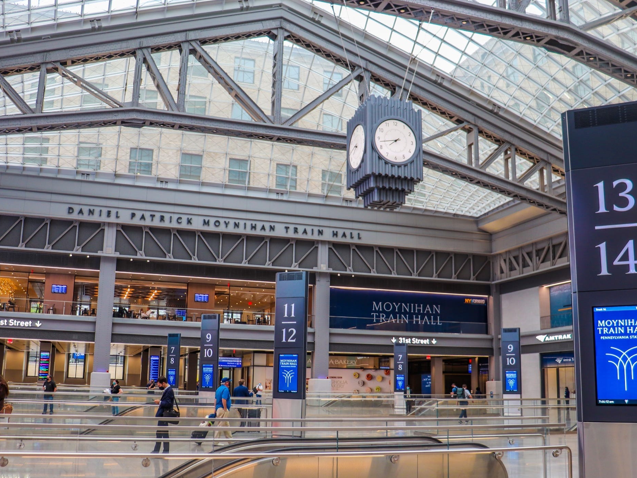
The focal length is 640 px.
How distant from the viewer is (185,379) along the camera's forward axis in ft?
152

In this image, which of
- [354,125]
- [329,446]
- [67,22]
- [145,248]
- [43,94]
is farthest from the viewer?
[145,248]

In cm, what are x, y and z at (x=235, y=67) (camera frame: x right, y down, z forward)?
(-481, -996, 3709)

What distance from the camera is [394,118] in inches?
661

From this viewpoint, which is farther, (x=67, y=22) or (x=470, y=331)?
(x=470, y=331)

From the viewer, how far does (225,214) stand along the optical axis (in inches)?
1646

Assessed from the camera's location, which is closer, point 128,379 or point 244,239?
point 244,239

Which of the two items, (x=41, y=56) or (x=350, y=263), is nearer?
(x=41, y=56)

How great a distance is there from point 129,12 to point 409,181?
18.0m

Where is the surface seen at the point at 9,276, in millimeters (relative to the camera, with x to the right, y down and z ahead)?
(-20753, 2486, 42405)

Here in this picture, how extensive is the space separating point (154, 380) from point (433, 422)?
2980 cm

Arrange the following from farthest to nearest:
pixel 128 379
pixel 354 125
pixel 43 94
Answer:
pixel 128 379, pixel 43 94, pixel 354 125

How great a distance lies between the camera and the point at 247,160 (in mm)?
42235

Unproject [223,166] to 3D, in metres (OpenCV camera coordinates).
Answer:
(-6.28, -4.78, 42.15)

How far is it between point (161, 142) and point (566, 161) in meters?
35.4

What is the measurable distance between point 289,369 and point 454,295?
1289 inches

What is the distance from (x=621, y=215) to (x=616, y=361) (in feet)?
5.73

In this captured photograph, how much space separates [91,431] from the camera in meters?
11.0

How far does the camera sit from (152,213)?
4044 cm

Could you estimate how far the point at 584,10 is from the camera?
26876 mm

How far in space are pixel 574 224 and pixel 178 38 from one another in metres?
22.0

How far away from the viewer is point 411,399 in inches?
959

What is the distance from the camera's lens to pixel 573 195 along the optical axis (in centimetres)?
809
